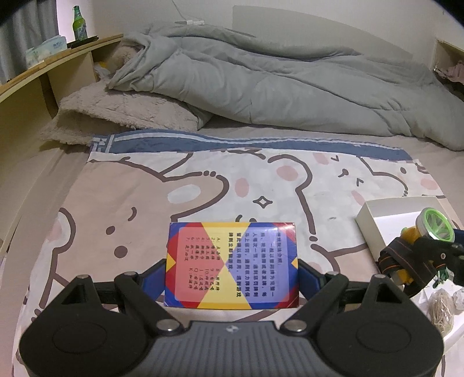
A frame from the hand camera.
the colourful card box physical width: 2.2in
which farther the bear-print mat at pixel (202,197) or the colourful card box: the bear-print mat
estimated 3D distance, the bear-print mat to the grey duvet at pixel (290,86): 18.7in
